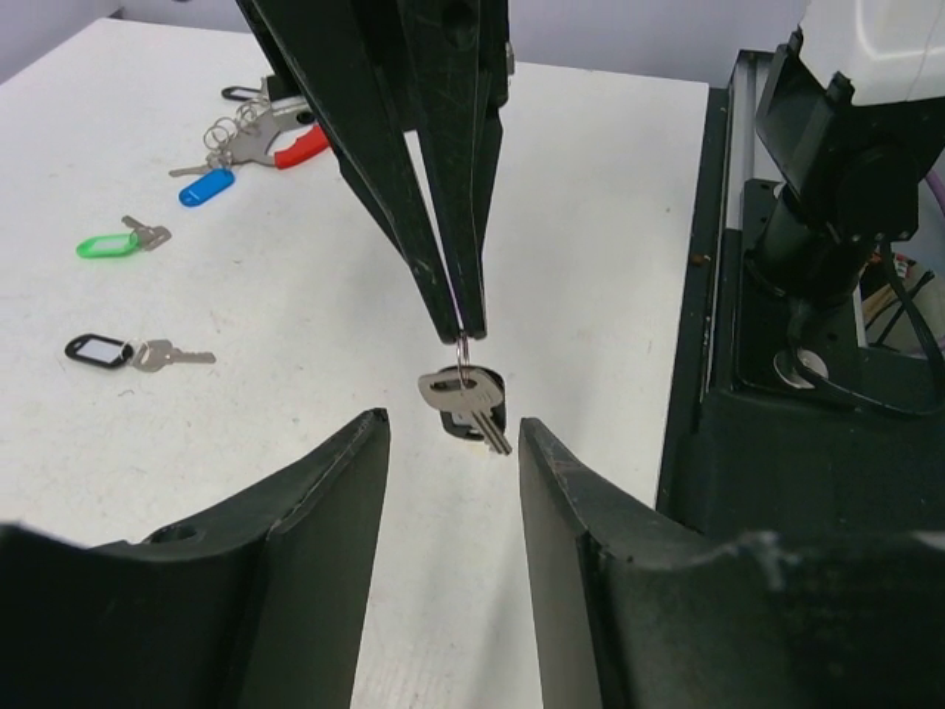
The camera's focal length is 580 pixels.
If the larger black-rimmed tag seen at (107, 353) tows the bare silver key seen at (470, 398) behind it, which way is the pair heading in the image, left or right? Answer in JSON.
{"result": "left"}

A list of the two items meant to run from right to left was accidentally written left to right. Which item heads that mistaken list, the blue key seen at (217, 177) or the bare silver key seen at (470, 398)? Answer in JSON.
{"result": "the blue key"}

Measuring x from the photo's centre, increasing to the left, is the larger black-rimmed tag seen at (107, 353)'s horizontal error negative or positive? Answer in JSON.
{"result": "positive"}

